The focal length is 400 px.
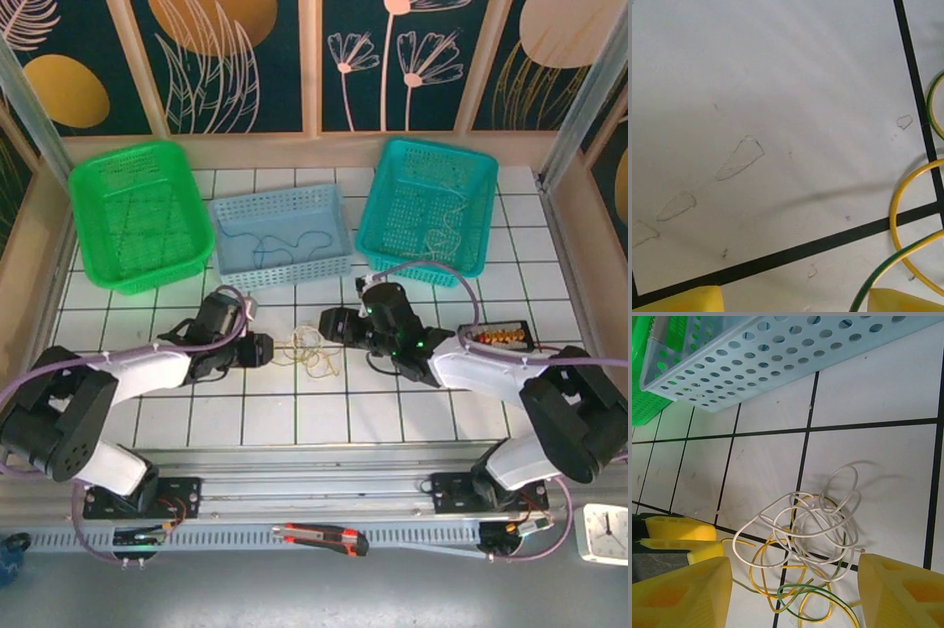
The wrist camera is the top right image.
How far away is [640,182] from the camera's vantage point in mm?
99

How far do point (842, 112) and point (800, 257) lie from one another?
45 millimetres

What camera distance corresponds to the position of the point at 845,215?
0.393ft

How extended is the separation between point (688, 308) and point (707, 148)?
0.137 feet

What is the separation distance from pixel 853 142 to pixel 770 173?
0.03m

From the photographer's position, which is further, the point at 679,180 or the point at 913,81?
the point at 913,81

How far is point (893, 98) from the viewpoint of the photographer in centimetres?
13.0

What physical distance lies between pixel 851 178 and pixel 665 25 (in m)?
0.07

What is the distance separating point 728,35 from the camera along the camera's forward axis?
11.1 centimetres

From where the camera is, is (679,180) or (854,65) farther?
(854,65)

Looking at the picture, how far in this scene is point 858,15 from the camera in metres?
0.13

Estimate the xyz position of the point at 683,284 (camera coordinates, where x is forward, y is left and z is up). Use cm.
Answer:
(10.0, 2.6, -3.2)

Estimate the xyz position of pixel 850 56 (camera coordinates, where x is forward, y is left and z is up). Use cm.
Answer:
(12.5, -2.0, 3.1)

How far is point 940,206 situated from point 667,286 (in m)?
0.09

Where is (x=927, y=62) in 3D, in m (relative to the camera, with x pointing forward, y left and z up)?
(0.137, -0.048, 0.032)

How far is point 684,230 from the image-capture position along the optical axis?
0.334 feet

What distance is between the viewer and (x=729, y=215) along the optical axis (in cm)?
10.6

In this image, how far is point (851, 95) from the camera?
0.12 metres

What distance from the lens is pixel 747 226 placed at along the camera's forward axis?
10.8 centimetres

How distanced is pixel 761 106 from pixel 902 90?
49 millimetres
